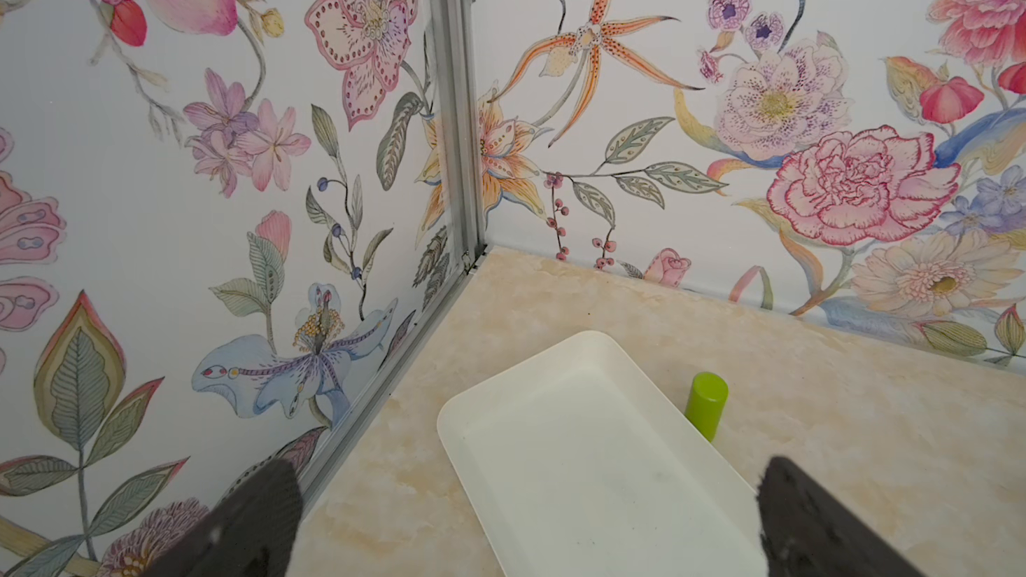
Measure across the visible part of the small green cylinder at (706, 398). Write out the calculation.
Physical span: about 4.7 cm
Edges: (697, 428), (714, 374)
Apparent span = sqrt((714 - 697)^2 + (428 - 374)^2) = 57 px
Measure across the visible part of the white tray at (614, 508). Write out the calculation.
Physical span: about 18.9 cm
Edges: (505, 574), (731, 467)
Apparent span = sqrt((731 - 505)^2 + (574 - 467)^2) = 250 px
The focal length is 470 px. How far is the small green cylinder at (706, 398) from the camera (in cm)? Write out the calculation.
Depth = focal length * physical span / apparent span = 470 * 4.7 / 57 = 38.8 cm
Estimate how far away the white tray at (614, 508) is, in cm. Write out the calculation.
Depth = focal length * physical span / apparent span = 470 * 18.9 / 250 = 35.5 cm
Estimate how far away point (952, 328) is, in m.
0.523
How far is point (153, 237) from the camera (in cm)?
28.9
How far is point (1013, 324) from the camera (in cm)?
49.7
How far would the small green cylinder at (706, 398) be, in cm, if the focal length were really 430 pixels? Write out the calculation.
Depth = focal length * physical span / apparent span = 430 * 4.7 / 57 = 35.5 cm
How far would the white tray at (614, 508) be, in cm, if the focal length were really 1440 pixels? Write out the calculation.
Depth = focal length * physical span / apparent span = 1440 * 18.9 / 250 = 108.9 cm
